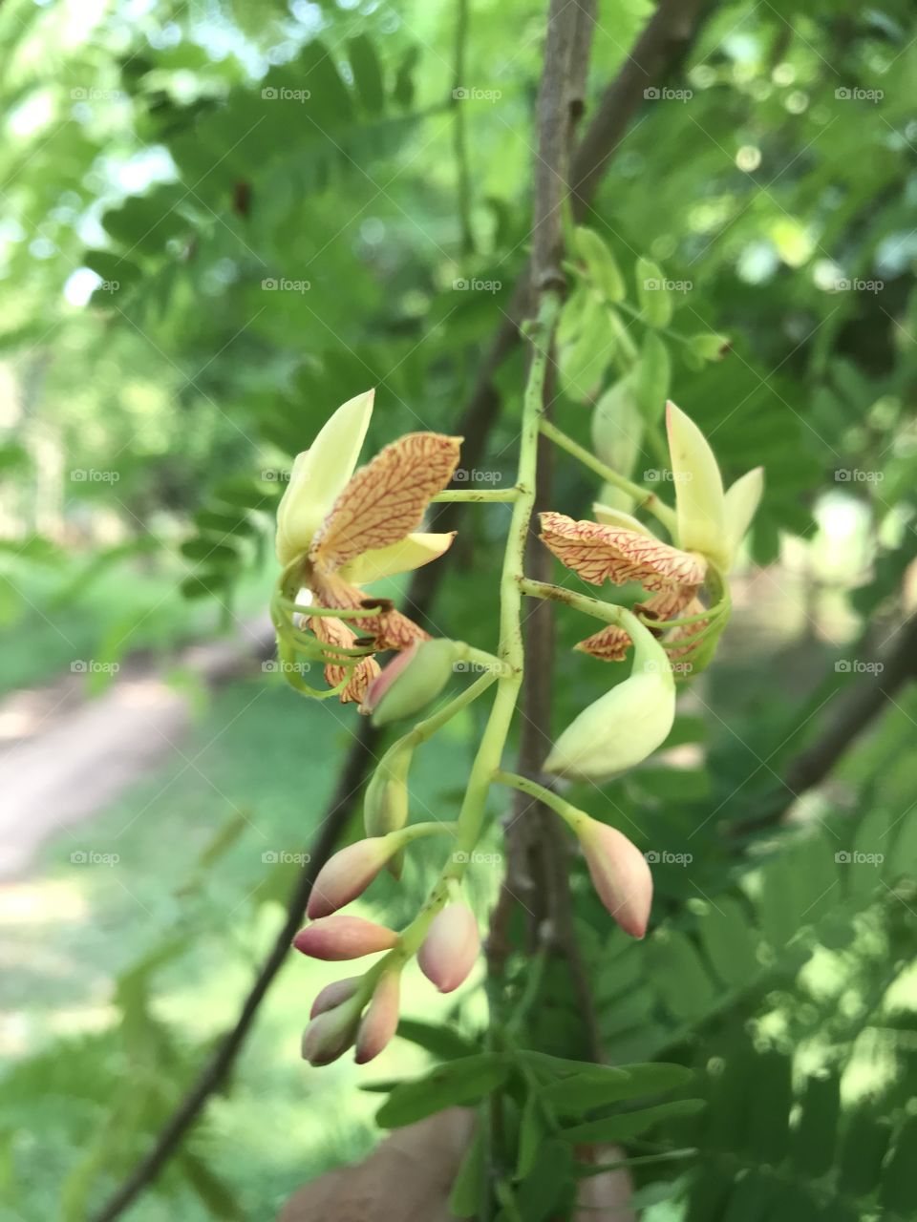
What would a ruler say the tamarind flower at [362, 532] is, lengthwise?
27 mm
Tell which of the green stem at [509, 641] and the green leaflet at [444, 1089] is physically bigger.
the green stem
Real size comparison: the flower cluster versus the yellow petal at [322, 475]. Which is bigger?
the flower cluster
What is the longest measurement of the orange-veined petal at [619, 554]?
15 mm
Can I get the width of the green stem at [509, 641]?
2 mm
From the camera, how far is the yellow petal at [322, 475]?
146 mm
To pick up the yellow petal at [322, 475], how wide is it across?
5 mm
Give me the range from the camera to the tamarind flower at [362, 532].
143 mm
